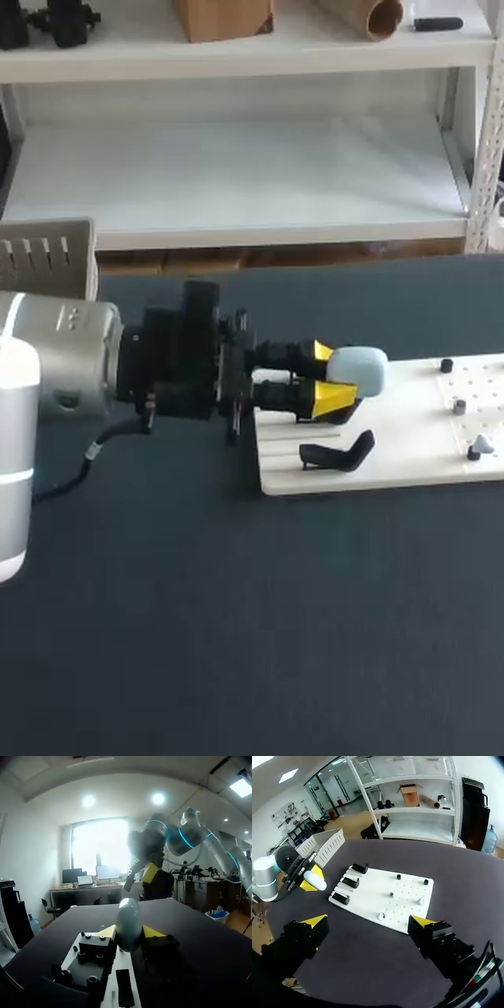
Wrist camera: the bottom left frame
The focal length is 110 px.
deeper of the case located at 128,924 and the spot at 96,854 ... The spot at 96,854
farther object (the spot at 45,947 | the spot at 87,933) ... The spot at 87,933
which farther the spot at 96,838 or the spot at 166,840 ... The spot at 96,838
